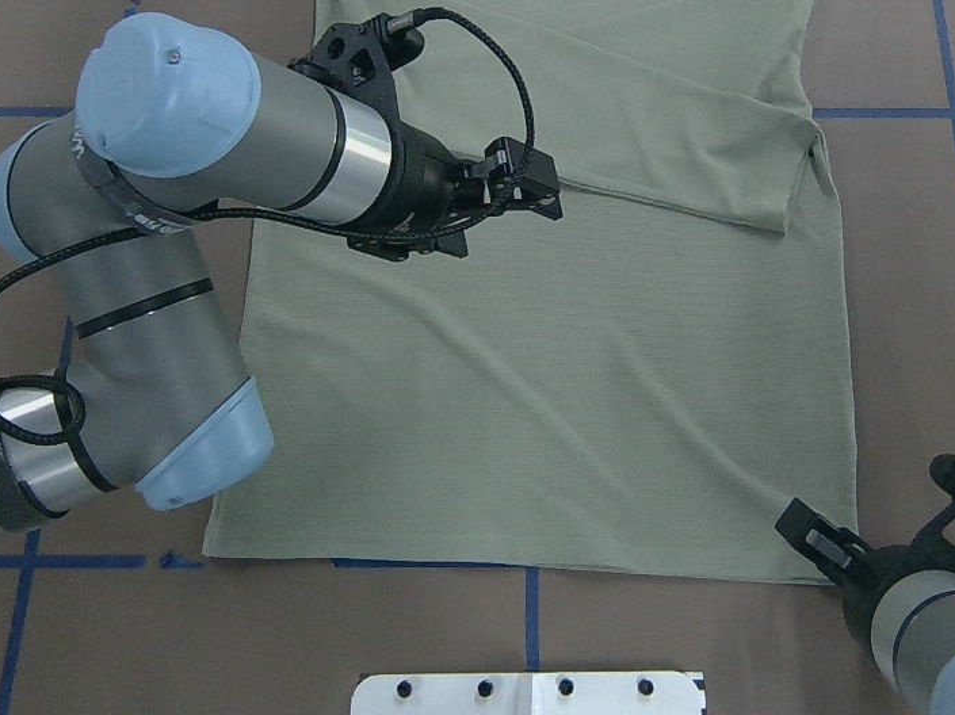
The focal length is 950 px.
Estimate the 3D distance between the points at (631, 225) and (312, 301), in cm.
29.1
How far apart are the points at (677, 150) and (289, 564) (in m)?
0.485
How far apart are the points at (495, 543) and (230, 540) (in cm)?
20.9
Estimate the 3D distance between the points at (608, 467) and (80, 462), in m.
0.413
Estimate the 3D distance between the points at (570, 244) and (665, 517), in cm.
24.8
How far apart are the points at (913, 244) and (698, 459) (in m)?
0.281
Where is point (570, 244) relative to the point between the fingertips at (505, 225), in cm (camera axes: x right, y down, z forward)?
5.0, 1.7, 14.4
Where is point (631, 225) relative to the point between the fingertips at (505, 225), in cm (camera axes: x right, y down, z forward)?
10.6, 0.0, 15.2
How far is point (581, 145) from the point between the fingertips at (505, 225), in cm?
20.0
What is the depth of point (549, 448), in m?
0.785
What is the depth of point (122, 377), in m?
0.499
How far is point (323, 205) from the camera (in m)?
0.525
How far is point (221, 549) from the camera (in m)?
0.752
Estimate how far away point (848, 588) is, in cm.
59.3
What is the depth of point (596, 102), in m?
0.897
